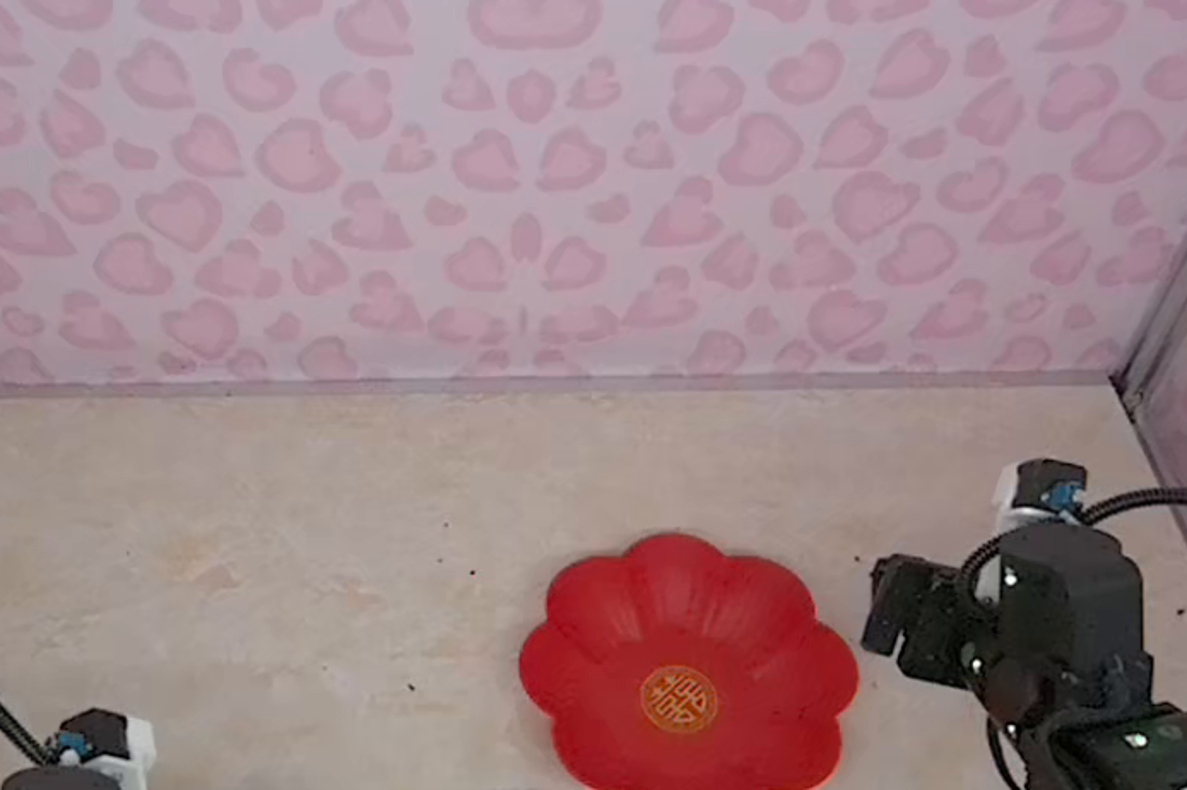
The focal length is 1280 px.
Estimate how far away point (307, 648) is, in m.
1.053
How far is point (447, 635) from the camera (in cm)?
105.7
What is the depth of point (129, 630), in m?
1.071
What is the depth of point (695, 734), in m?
0.997
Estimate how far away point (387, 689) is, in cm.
102.5
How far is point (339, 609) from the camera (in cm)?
108.1
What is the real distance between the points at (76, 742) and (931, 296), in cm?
87.9
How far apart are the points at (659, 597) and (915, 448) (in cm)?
32.8
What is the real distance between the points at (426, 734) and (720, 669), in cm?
24.5
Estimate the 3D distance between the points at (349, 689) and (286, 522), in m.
0.184
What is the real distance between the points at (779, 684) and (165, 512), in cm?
54.9
